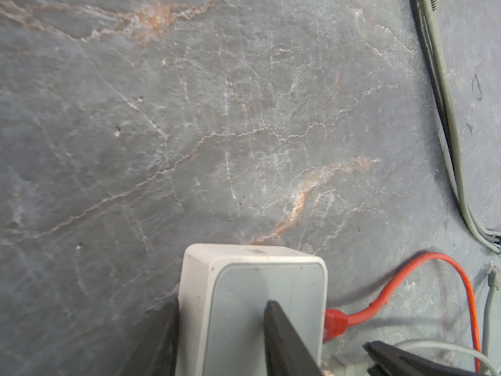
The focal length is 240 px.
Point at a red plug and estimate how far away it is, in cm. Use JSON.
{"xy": [336, 318], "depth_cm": 13.5}
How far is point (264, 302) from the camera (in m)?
0.095
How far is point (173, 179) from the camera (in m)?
0.101
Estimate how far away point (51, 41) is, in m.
0.079
